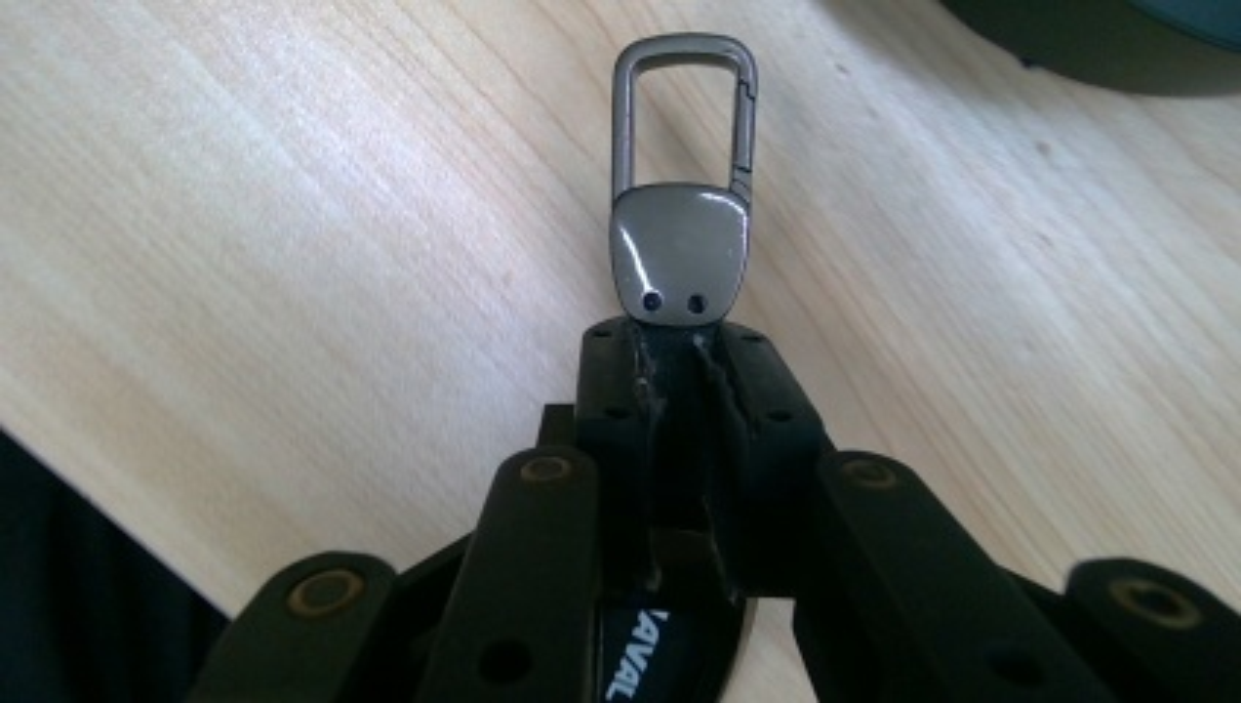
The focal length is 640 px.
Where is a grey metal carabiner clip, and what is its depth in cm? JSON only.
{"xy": [677, 227], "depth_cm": 9.2}
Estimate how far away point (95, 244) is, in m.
0.13
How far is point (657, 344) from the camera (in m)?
0.10
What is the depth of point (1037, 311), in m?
0.12
